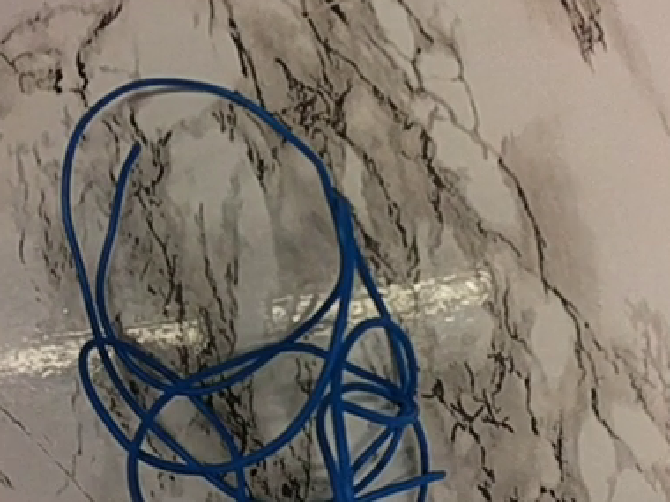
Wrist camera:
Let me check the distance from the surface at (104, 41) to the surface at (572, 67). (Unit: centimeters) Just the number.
13.0
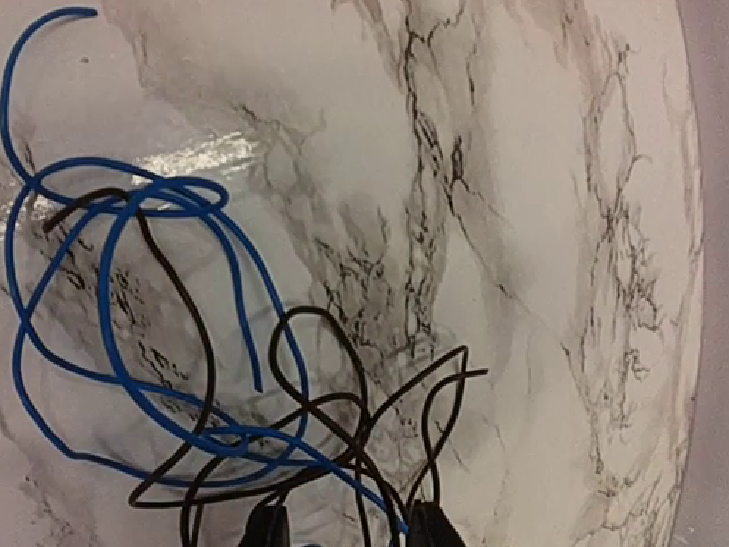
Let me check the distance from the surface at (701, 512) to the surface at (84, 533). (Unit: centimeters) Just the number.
45.7
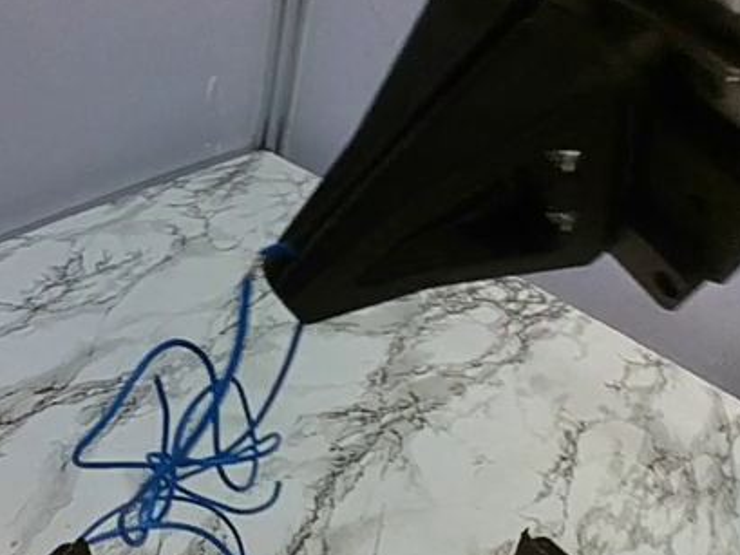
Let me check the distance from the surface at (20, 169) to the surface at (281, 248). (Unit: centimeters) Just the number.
50.9
